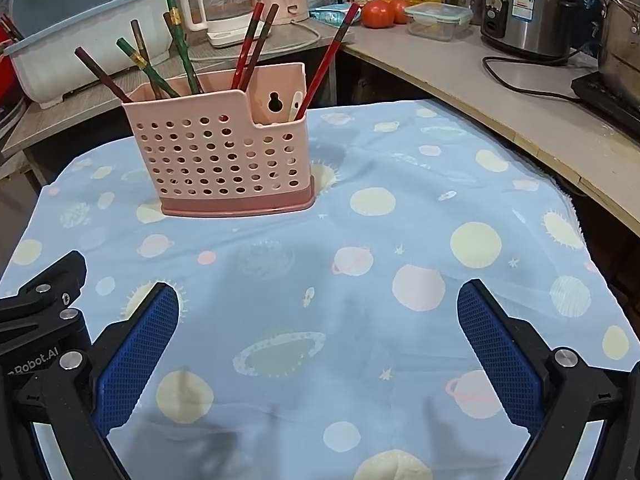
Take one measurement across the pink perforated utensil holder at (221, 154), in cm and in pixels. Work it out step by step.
Actual size ≈ 16.1 cm
Edges: (211, 71), (229, 216)
Size in pixels = √((229 − 211)² + (216 − 71)²) = 146 px
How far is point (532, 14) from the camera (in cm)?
57.4
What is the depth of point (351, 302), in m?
0.282
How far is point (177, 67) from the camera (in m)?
0.642
